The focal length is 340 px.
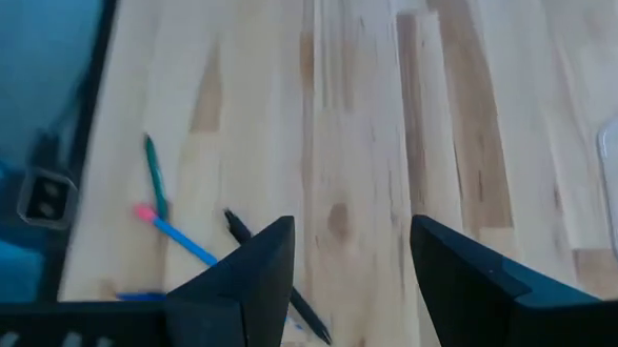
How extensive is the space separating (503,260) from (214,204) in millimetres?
281

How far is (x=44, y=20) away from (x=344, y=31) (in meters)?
0.346

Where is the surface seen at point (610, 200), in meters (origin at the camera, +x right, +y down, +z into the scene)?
(0.266, 0.024, 0.287)

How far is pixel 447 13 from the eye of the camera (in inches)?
13.99

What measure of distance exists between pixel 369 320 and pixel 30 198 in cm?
29.6

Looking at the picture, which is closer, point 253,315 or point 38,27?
point 253,315

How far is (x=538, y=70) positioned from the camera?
32.7cm

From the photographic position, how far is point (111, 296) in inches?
12.10

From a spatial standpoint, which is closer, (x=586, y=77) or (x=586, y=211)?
(x=586, y=211)

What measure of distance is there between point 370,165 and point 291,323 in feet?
0.506

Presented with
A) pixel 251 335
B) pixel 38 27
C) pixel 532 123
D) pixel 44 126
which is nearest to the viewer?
pixel 251 335

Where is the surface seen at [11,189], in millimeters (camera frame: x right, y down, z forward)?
(-240, 13, 285)

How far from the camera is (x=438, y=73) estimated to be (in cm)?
33.7

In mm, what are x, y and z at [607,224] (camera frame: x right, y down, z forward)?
(260, 44, 282)

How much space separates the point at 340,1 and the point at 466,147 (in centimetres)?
20.9

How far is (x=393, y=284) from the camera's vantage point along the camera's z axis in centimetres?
28.7

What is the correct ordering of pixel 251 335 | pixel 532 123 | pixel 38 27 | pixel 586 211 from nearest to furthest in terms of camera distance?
pixel 251 335 < pixel 586 211 < pixel 532 123 < pixel 38 27

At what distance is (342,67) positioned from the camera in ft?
1.145

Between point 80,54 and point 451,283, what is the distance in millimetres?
448

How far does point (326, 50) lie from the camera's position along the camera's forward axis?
356mm

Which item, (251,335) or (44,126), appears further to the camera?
(44,126)

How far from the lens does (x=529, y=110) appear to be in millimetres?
317

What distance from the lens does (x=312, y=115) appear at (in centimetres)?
33.8
